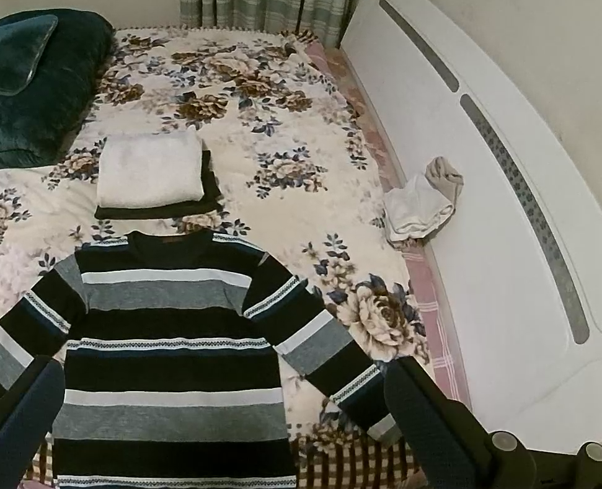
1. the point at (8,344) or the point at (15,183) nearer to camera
the point at (8,344)
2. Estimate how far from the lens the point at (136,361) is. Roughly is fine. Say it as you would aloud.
sixty-nine centimetres
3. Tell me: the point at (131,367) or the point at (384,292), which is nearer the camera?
the point at (131,367)
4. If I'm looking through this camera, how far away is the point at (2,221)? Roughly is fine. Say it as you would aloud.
seventy-eight centimetres
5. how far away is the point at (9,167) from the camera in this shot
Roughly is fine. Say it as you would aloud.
eighty-seven centimetres
